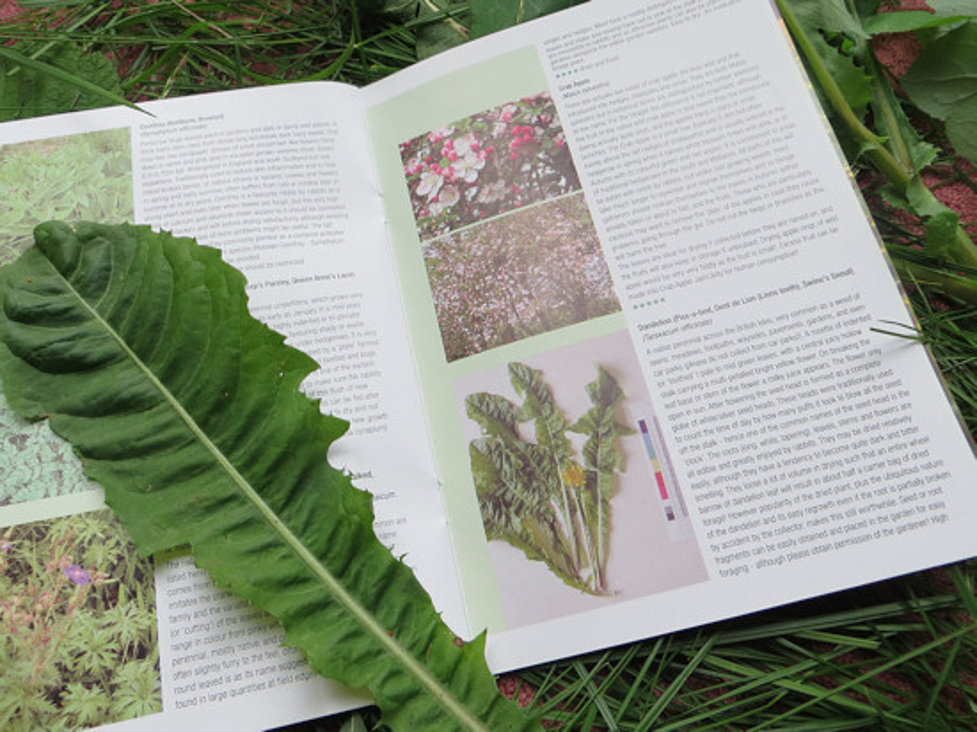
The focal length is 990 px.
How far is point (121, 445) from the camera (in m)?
0.278
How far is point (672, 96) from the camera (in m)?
0.317
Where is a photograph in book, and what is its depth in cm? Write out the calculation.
Position in the image: (576, 484)
Edge pixels: (537, 356), (608, 601)
Span in pixels = sqrt((608 - 537)**2 + (601 - 356)**2) = 255 px
Actual span ~ 7.6 cm
Distance = focal length * actual span / span in pixels = 990 * 7.6 / 255 = 29.5 cm
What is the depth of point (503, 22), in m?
0.332
